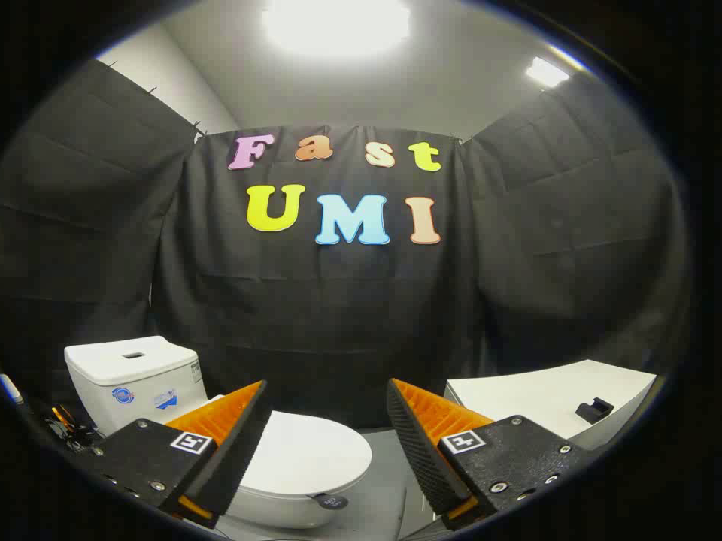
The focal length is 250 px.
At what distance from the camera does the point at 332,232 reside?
3.958 ft

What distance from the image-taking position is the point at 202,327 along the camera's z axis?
1.019m

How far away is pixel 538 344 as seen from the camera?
2.613 feet

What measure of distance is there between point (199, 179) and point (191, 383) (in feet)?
4.262

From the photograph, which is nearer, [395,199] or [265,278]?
[265,278]

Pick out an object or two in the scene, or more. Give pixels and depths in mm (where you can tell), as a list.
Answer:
- small black block (594, 409)
- small dark tag (329, 500)
- black cloth wall (329, 315): 1123 mm
- white toilet tank (137, 379)
- open grey floor (385, 458)
- white counter (524, 397)

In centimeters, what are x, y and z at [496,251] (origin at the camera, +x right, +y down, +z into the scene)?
(68.4, -11.6, 110.7)

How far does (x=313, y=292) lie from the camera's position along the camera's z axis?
113.7 cm

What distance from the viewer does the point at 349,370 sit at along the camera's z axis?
3.572 feet

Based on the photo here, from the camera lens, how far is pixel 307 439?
41.2 cm

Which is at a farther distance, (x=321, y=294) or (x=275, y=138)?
(x=275, y=138)

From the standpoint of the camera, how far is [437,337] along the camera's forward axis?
117.4cm

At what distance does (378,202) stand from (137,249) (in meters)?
1.318

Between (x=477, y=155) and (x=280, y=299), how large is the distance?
1.545m

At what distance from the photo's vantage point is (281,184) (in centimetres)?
125.0

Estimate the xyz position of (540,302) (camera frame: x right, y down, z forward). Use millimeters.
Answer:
(762, 141, 833)

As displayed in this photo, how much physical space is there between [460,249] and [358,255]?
554 mm
